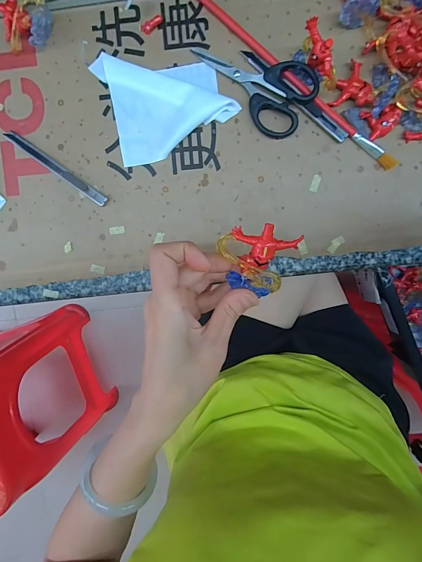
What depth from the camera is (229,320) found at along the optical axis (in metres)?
0.22

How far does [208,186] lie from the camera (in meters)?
0.31

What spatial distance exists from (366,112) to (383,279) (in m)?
0.28

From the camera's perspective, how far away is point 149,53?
296mm

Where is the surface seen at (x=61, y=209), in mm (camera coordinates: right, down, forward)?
(-158, -76, 311)

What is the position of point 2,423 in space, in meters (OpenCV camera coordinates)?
(-0.462, 0.315, 0.675)

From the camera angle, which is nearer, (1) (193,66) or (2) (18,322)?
(1) (193,66)

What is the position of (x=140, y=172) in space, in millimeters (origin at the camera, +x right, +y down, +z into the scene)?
(-74, -115, 309)

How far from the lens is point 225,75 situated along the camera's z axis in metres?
0.30

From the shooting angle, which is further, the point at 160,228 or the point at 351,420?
the point at 351,420

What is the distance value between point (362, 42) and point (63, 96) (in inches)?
12.10

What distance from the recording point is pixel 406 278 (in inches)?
22.12

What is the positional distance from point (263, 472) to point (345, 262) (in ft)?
0.72

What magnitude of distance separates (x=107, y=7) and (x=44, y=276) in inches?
11.22

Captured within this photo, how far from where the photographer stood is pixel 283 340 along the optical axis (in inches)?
16.96

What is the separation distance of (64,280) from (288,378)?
0.929 ft

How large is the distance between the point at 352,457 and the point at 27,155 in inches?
17.72

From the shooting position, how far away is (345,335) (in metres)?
0.49

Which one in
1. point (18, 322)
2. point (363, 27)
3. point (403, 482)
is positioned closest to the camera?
point (363, 27)

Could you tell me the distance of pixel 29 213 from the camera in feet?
1.03

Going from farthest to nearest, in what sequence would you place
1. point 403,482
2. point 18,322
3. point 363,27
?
1. point 18,322
2. point 403,482
3. point 363,27

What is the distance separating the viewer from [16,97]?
300 mm

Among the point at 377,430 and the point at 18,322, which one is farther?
the point at 18,322
